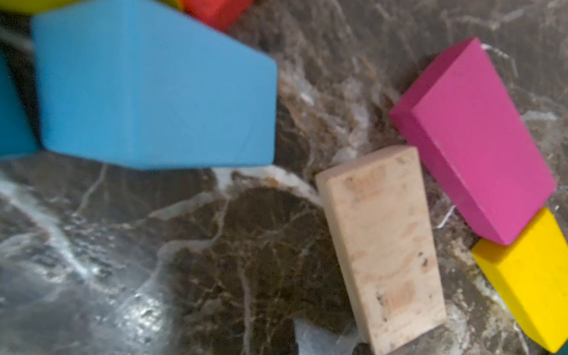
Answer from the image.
In this image, the depth of the magenta brick at (475, 137) is roughly 0.079 metres.
The z-distance from the camera to the bare wood brick at (383, 251) is 0.080 metres.
The yellow brick at (536, 280) appears at a camera distance of 0.091 metres.
Taking depth into account, pixel (387, 222) and the yellow brick at (536, 280) are 0.071 metres apart.
The straight-line distance between the bare wood brick at (383, 251) and the magenta brick at (475, 137) is 0.043 metres.
In camera coordinates, pixel (176, 227) has a depth of 0.085 metres.
Pixel (352, 114) has a depth from the camera of 0.088 metres.
